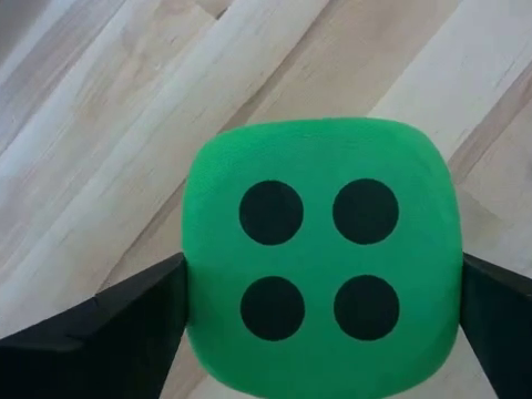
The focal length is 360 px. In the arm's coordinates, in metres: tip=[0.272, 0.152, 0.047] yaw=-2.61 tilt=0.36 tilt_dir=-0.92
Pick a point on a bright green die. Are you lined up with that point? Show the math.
Bright green die: at (319, 255)
Going straight down, the gripper lands at: (323, 264)
Error right in the image ≈ -0.002 m
Error up in the image ≈ 0.005 m
Image right, in the arm's axes = (cos(yaw), sin(yaw)) = (cos(-2.61), sin(-2.61)) = (-0.862, -0.507)
Image up, in the arm's axes = (-sin(yaw), cos(yaw)) = (0.507, -0.862)
Move = error right × image right + error up × image up = -0.002 × (-0.862, -0.507) + 0.005 × (0.507, -0.862) = (0.004, -0.003) m
New position = tip + move = (0.272, 0.152) + (0.004, -0.003) = (0.276, 0.149) m
Distance to move = √(0.004² + (-0.003)²) = 0.005 m
Lined up (within 0.02 m)? 0.005 < 0.02, so yes
